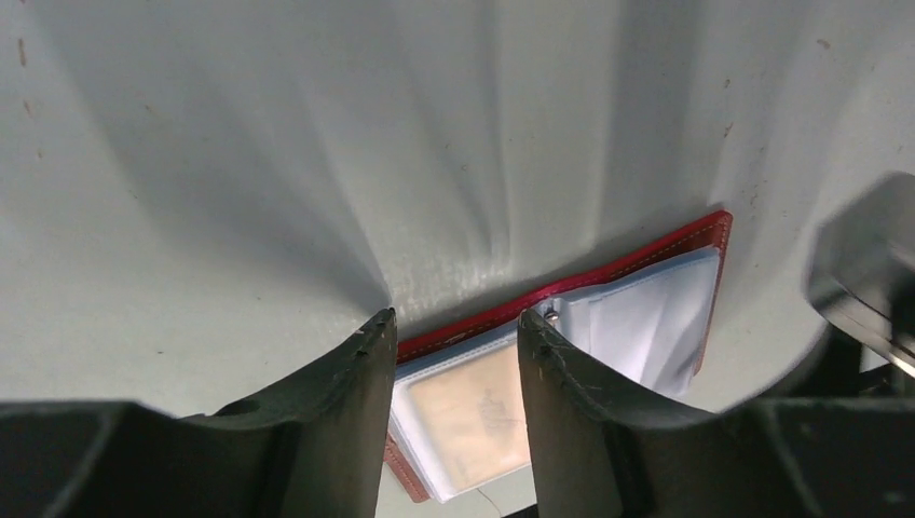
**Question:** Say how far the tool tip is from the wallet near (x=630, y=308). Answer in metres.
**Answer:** 0.072 m

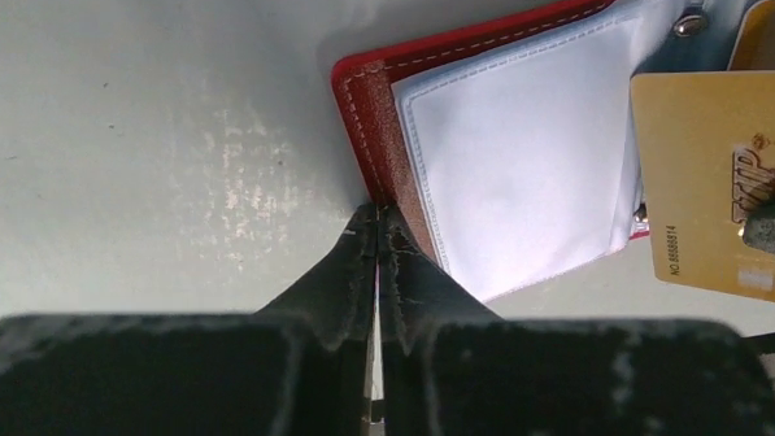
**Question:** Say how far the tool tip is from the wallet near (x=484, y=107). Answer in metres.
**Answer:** 0.044 m

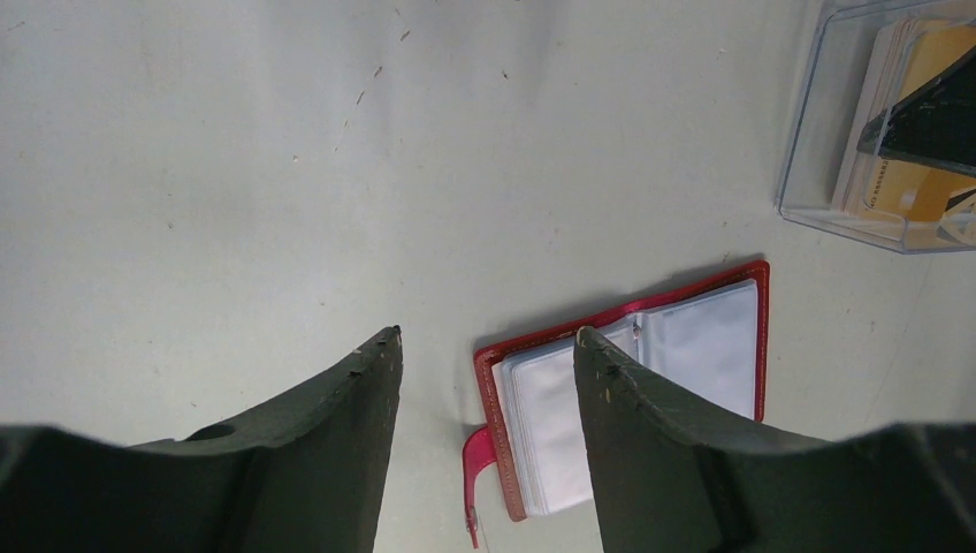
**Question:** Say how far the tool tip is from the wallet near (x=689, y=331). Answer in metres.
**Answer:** 0.137 m

